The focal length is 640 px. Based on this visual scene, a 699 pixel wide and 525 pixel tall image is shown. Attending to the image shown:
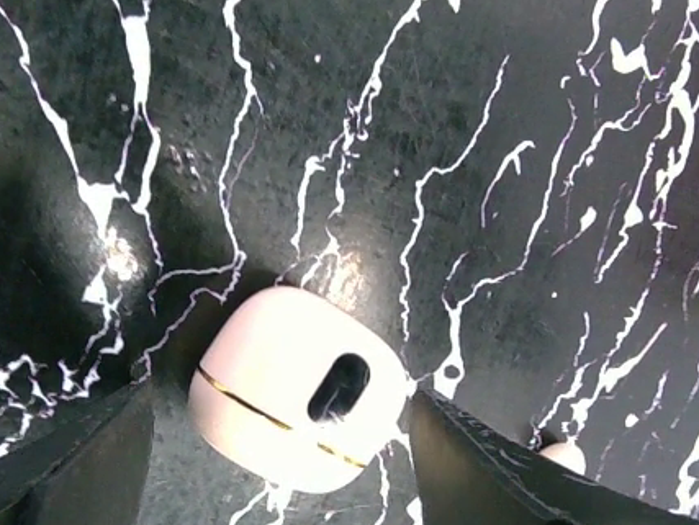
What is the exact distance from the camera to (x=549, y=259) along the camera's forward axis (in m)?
0.207

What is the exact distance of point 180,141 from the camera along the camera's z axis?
0.141 metres

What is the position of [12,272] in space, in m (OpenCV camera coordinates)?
(-0.071, 0.002, 0.128)

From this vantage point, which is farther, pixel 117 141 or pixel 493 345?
pixel 493 345

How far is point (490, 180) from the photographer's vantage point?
188 mm

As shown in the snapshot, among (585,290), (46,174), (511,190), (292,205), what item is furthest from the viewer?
(585,290)

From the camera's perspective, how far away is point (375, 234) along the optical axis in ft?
0.565

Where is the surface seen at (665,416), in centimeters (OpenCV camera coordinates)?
(12.6, 6.2, 26.2)

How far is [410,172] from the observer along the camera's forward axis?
0.568ft

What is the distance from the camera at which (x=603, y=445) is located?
9.70 inches

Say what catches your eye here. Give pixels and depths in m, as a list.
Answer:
- shut charging case (293, 385): 0.141 m

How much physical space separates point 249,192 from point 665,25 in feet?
0.467

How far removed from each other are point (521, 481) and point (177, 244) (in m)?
0.092

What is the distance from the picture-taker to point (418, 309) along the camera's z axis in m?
0.185

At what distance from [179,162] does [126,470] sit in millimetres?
67

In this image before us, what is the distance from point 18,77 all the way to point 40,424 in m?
0.075

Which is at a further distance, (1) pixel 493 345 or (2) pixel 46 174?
(1) pixel 493 345

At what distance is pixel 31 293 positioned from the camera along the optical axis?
0.131 meters
